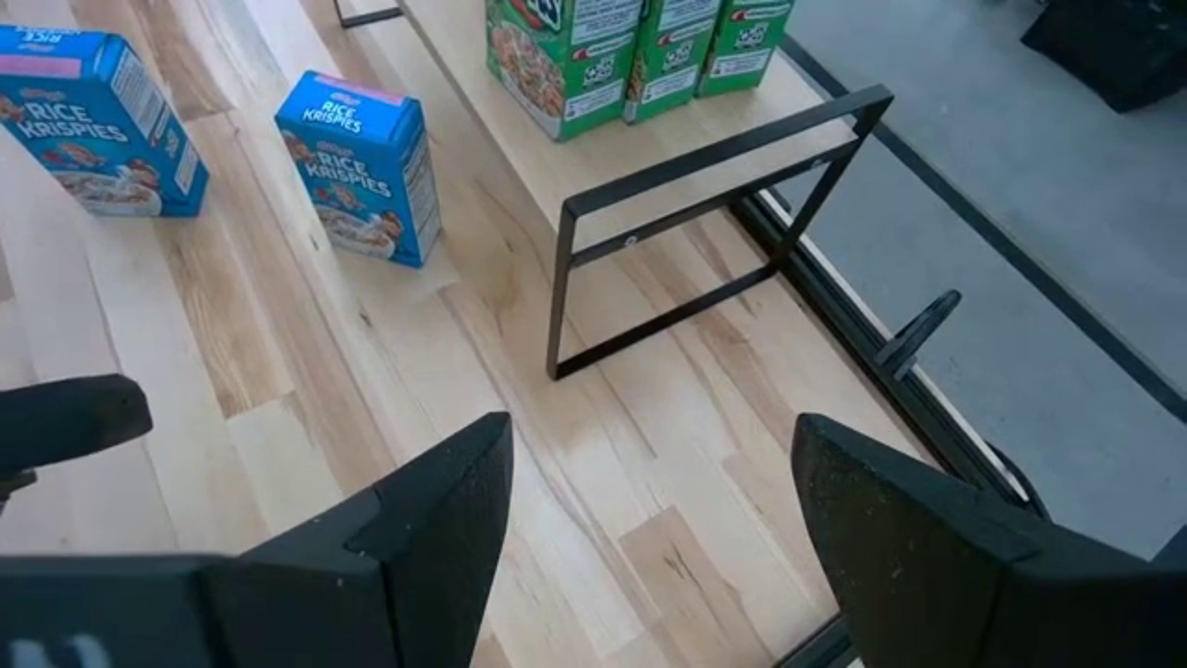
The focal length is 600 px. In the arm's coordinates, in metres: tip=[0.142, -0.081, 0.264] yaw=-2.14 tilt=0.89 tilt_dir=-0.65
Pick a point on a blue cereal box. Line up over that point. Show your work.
Blue cereal box: at (353, 128)
Going straight down, the gripper lands at: (569, 609)
Offset right in the picture ≈ -0.138 m
Offset up in the picture ≈ 0.232 m
Picture right, in the arm's axes = (cos(yaw), sin(yaw)) = (cos(-2.14), sin(-2.14)) = (-0.539, -0.842)
Picture up, in the arm's axes = (-sin(yaw), cos(yaw)) = (0.842, -0.539)
Move = offset right × picture right + offset up × picture up = -0.138 × (-0.539, -0.842) + 0.232 × (0.842, -0.539) = (0.270, -0.009) m
Goal = tip + move = (0.142, -0.081) + (0.270, -0.009) = (0.412, -0.090) m
Distance to move = √(0.270² + (-0.009)²) = 0.270 m
Already lined up (within 0.02 m)? 0.270 ≥ 0.02, so no
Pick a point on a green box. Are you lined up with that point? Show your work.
Green box: at (755, 43)
Going straight down, the gripper lands at: (569, 609)
Offset right in the picture ≈ 0.080 m
Offset up in the picture ≈ 0.263 m
Picture right, in the arm's axes = (cos(yaw), sin(yaw)) = (cos(-2.14), sin(-2.14)) = (-0.539, -0.842)
Picture up, in the arm's axes = (-sin(yaw), cos(yaw)) = (0.842, -0.539)
Move = offset right × picture right + offset up × picture up = 0.080 × (-0.539, -0.842) + 0.263 × (0.842, -0.539) = (0.178, -0.209) m
Goal = tip + move = (0.142, -0.081) + (0.178, -0.209) = (0.320, -0.290) m
Distance to move = √(0.178² + (-0.209)²) = 0.275 m
Lined up (within 0.02 m)? 0.275 ≥ 0.02, so no
